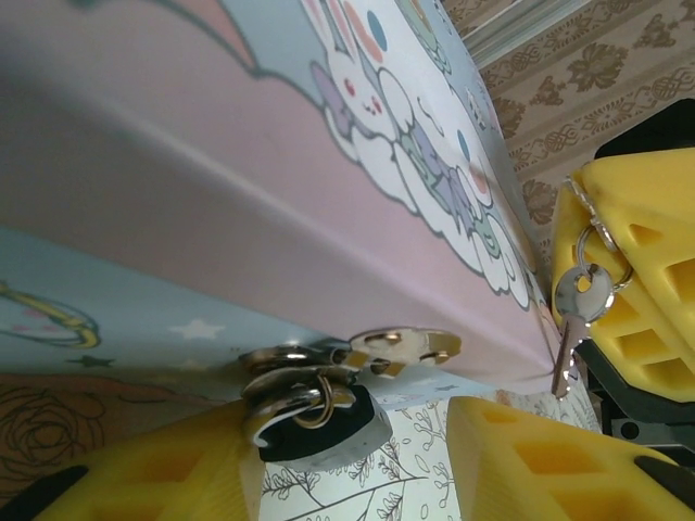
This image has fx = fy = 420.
A point further along the ray from the padlock at [285, 389] past the key at [568, 316] lies on which side of the key at [568, 316], left or right?
right
Hit the key at [568, 316] from its left side, as seen in the image: would it move toward the picture's middle?
no
